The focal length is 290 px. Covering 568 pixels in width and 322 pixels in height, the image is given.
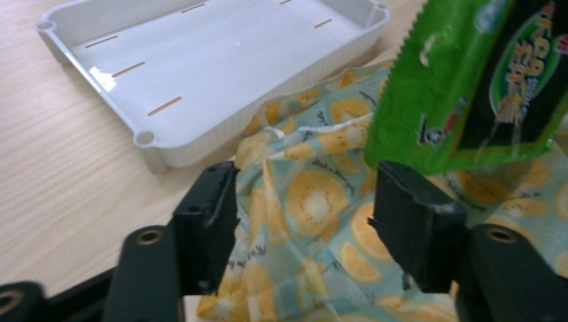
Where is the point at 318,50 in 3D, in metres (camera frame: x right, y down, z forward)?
(0.040, -0.132, 0.345)

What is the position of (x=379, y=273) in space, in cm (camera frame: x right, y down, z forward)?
(6.6, 7.7, 20.0)

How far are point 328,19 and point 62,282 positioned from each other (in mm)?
389

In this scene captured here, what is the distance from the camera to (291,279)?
0.12 meters

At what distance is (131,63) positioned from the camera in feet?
0.95

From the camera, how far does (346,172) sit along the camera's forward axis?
0.21 meters

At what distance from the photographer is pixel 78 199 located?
0.684 ft

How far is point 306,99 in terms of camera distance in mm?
278

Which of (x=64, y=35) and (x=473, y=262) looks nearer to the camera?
(x=473, y=262)

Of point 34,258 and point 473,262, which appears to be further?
point 34,258

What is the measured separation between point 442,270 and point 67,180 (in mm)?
247

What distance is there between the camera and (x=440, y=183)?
265 millimetres

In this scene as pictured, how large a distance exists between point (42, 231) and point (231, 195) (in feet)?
0.59

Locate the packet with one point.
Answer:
(469, 81)

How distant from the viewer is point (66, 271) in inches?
7.17

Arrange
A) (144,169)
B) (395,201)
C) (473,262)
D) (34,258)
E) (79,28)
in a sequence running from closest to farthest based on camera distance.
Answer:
(473,262) < (395,201) < (34,258) < (144,169) < (79,28)

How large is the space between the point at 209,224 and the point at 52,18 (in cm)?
30.5

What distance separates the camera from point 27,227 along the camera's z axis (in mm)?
193
